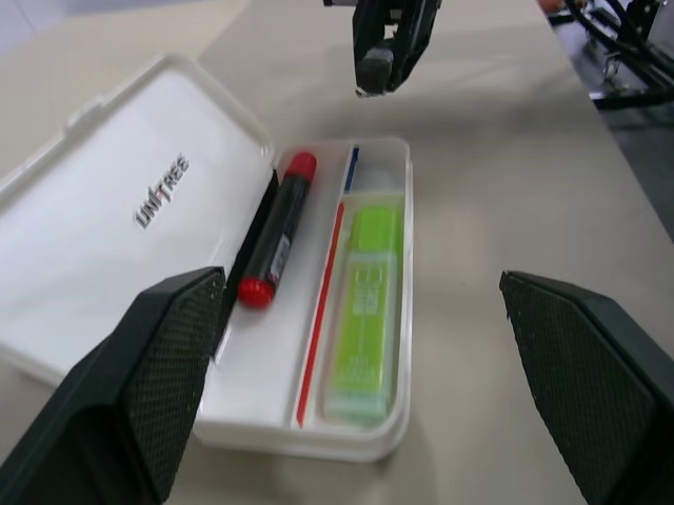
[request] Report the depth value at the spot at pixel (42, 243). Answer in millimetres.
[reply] Its depth is about 141 millimetres.
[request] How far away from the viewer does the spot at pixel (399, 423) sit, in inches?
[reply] Estimated at 5.6 inches.
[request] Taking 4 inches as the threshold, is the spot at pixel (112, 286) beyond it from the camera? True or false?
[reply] true
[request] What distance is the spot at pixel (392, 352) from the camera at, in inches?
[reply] I'd estimate 6.4 inches.
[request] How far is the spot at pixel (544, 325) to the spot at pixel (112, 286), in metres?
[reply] It comes to 0.145 metres.
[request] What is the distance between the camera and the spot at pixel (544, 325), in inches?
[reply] Estimated at 3.3 inches.
